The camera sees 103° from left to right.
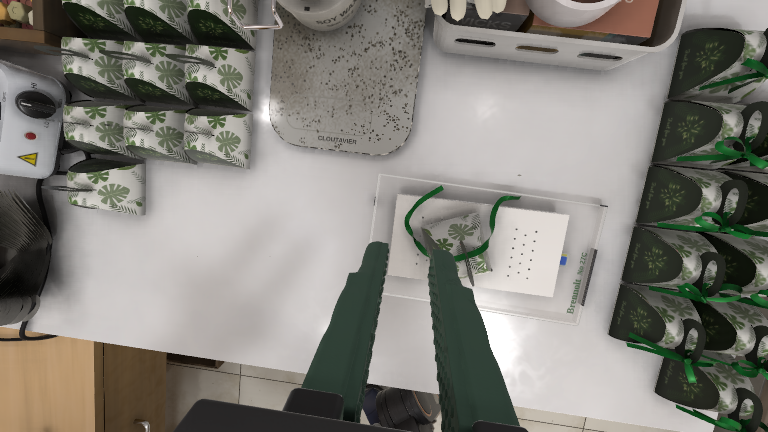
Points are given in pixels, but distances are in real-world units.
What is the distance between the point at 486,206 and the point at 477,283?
0.297ft

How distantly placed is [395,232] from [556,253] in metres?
0.184

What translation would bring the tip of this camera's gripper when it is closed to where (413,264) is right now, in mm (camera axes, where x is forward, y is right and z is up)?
(194, 21, -33)

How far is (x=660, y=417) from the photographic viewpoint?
0.392 metres

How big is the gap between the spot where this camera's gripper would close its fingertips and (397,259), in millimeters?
196

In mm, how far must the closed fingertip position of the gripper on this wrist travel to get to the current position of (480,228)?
187

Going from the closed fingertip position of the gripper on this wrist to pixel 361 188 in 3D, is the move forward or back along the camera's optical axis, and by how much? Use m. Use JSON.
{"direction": "forward", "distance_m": 0.213}

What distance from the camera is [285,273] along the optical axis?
15.76 inches

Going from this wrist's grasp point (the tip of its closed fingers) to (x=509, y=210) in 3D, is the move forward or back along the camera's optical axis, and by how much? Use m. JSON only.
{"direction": "forward", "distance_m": 0.178}

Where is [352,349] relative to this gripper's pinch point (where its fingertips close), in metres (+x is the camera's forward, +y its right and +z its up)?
(-0.080, -0.022, -0.014)

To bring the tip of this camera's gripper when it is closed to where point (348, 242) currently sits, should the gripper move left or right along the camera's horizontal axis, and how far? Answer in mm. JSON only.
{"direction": "left", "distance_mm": 58}

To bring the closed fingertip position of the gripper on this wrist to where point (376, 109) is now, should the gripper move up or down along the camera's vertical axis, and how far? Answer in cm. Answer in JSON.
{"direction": "up", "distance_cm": 14.8}

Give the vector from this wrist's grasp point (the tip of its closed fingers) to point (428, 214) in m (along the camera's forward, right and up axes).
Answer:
(0.185, 0.038, 0.025)

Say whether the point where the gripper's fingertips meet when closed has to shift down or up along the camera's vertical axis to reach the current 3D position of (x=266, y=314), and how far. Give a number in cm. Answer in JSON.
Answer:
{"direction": "down", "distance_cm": 10.8}

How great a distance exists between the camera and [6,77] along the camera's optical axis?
1.092 ft

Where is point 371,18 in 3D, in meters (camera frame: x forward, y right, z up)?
(0.345, -0.014, 0.222)

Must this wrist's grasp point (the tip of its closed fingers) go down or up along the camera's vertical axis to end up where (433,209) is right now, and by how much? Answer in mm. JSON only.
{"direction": "up", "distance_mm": 31}

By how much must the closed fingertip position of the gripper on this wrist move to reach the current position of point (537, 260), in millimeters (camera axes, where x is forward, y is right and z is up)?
(183, 162, -27)

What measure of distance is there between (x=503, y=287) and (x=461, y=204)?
0.358 feet

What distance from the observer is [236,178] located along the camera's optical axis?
0.388 m
